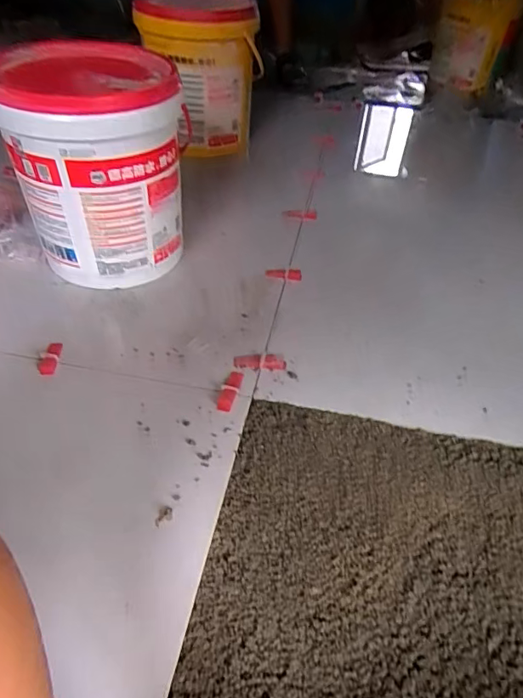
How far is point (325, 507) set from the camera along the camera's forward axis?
653 millimetres

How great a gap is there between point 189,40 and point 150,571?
1.165m

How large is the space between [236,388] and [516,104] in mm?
1966

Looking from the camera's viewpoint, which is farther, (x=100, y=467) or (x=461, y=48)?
(x=461, y=48)

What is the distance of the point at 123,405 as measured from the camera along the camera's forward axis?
2.482 feet

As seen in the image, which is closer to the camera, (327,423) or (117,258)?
(327,423)

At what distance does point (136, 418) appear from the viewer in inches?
29.20

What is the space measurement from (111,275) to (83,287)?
6.5 cm

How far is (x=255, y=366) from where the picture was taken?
0.834 m

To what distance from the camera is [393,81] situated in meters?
2.157

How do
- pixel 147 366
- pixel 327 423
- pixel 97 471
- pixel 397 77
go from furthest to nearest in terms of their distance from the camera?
1. pixel 397 77
2. pixel 147 366
3. pixel 327 423
4. pixel 97 471

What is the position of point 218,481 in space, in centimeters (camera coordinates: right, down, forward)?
(-5.9, 18.6, 67.5)

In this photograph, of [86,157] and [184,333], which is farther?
[184,333]

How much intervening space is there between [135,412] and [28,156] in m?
0.433

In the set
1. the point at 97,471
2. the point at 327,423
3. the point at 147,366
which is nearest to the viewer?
the point at 97,471

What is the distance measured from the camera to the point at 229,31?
1.210 metres

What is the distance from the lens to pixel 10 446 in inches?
27.30

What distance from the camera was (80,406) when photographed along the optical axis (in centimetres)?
75.0

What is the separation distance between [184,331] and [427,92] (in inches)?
68.64

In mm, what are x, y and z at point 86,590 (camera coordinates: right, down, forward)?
(-201, 278, 553)

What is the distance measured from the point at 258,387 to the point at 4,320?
470mm

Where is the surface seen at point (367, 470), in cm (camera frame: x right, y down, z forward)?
(15.2, 17.5, 68.8)

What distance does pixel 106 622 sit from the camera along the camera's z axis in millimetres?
540
